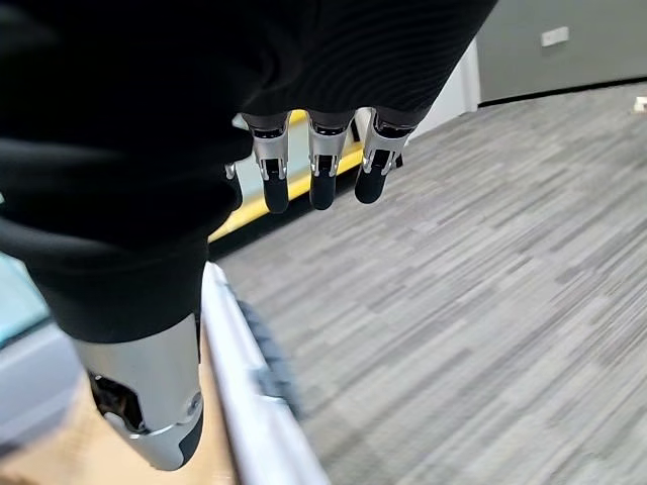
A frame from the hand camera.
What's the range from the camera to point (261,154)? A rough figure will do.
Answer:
6 in
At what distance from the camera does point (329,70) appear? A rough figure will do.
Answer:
3 in
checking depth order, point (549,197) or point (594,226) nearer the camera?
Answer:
point (594,226)
